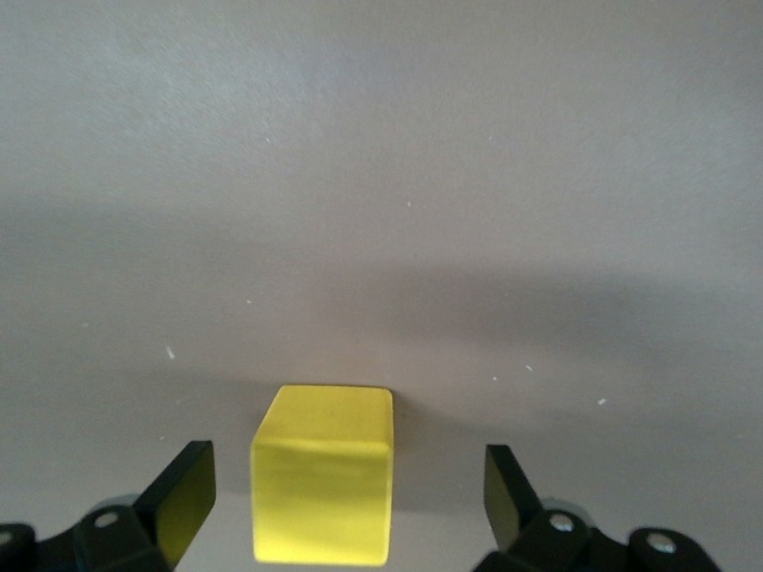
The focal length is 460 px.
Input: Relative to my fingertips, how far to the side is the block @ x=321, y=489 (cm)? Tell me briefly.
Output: The left/right gap between the gripper fingers and the block @ x=321, y=489 measures 1.2 centimetres left.
